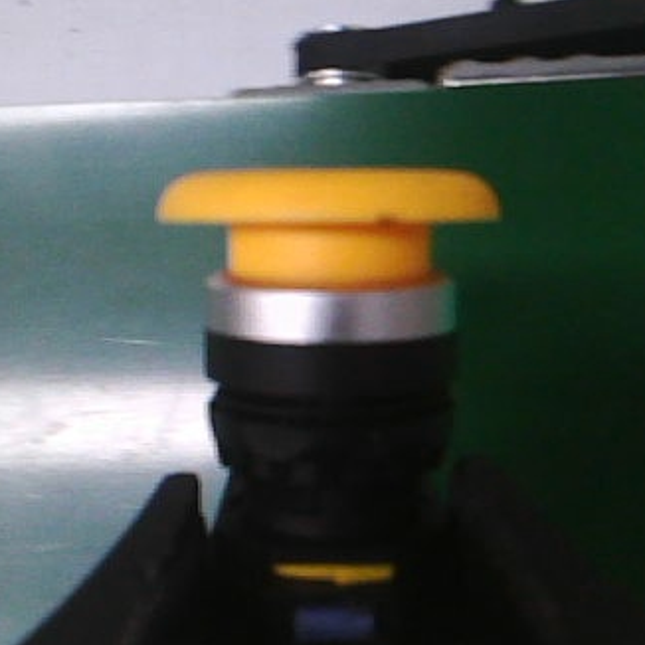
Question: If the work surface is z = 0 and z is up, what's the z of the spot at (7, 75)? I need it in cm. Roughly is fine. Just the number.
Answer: 0

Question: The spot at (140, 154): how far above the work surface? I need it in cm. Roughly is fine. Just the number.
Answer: 6

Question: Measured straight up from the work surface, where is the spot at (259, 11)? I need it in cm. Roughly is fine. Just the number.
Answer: 0

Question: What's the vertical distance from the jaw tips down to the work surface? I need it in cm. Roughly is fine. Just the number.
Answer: 16

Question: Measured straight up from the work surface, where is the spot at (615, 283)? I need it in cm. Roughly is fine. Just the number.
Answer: 6

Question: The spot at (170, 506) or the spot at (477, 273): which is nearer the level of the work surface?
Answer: spot at (477, 273)

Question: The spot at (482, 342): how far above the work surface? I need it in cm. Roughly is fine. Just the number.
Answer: 6

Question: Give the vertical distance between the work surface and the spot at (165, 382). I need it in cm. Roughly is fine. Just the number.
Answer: 6

